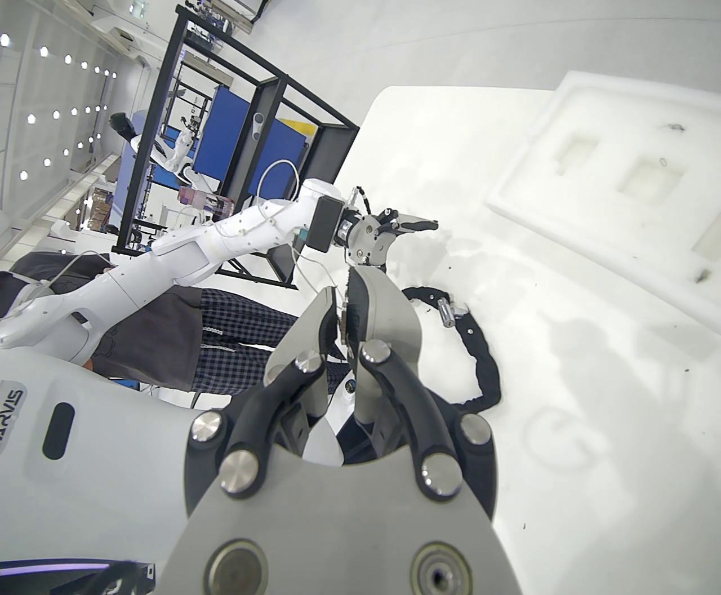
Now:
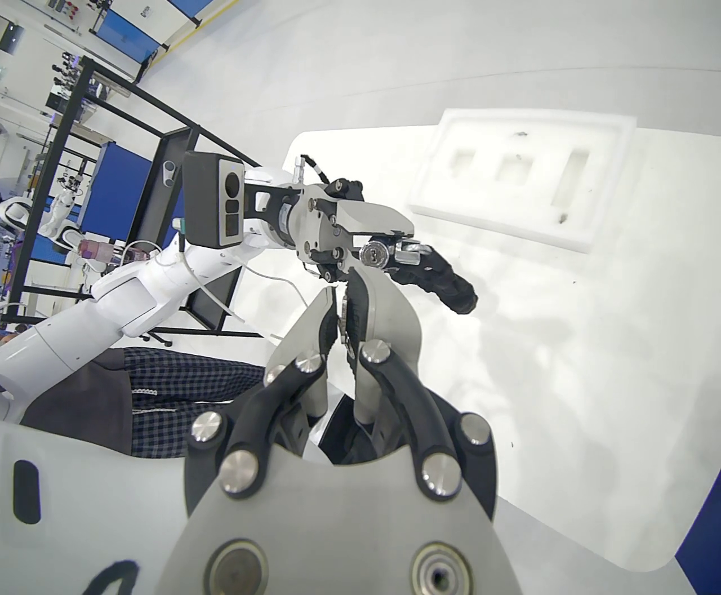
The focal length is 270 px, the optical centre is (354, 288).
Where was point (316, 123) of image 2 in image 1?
[422, 66]
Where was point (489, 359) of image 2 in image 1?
[532, 423]
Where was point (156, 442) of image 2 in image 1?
[214, 373]
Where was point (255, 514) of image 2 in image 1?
on the gripper
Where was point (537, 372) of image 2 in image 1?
[588, 464]
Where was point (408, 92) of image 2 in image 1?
[543, 31]
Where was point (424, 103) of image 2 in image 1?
[562, 47]
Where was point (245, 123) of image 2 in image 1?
[350, 64]
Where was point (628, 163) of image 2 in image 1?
out of view
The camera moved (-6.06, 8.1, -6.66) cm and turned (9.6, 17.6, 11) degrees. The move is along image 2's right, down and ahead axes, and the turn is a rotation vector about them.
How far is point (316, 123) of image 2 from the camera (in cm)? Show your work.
Same point in image 1: (422, 66)
Lens distortion: too large to triangulate
Depth ≈ 165.7 cm
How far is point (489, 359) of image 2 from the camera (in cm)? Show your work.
Same point in image 1: (532, 423)
Lens distortion: too large to triangulate
Depth ≈ 43.4 cm
